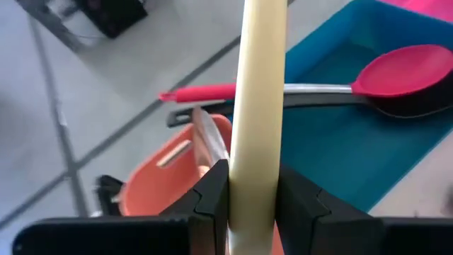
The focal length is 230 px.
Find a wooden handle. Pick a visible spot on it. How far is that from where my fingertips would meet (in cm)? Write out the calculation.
Where the fingertips would meet: pixel (249, 169), depth ≈ 11.0 cm
Wooden handle: pixel (258, 103), depth ≈ 8.4 cm
Ahead = object depth − fingertip depth = 8.4 − 11.0 = -2.6 cm
Right of the fingertips ≈ 0.1 cm
Down from the fingertips ≈ -2.8 cm
Straight-line distance = √(ahead² + right² + down²) = √((-2.6)² + 0.1² + (-2.8)²) = 3.8 cm
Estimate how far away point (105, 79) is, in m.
2.03
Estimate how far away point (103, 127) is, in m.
1.73
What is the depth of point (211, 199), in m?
0.07
